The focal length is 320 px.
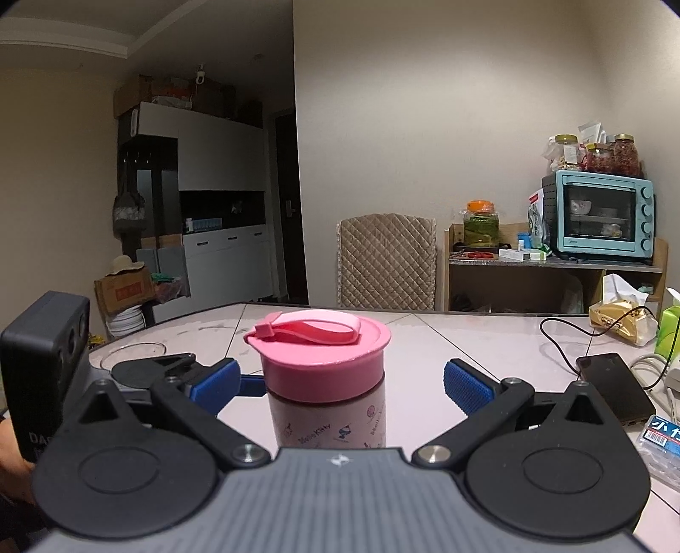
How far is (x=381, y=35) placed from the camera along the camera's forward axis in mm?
1192

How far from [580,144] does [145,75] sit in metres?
2.942

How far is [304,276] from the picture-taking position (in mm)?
3399

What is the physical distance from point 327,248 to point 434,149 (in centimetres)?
71.0

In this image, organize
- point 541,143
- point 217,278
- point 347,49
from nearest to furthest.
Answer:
1. point 541,143
2. point 347,49
3. point 217,278

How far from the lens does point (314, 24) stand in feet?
4.251

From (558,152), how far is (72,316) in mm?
1311

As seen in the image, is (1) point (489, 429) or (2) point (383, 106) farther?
(2) point (383, 106)

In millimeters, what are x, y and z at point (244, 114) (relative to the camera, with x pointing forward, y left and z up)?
(2846, 1010, 1806)

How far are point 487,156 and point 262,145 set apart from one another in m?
2.581

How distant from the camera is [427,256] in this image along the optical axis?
4.082 ft

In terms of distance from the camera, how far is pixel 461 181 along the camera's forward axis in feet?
4.076

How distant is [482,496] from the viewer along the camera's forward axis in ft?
0.124

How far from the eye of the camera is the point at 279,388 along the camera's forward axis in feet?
0.600

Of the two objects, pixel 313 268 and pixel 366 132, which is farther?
pixel 313 268

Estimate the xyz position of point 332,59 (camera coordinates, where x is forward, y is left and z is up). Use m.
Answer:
(1.320, 0.048, 1.170)

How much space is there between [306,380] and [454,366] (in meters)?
0.084

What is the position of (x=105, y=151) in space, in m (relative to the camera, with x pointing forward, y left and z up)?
(1.781, 1.832, 1.058)

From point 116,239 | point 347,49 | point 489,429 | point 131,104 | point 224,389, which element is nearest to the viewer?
point 489,429

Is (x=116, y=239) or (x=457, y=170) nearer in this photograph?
(x=457, y=170)

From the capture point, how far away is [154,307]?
80.03 inches

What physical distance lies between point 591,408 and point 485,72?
1519 mm

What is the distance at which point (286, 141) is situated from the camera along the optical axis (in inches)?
123.11
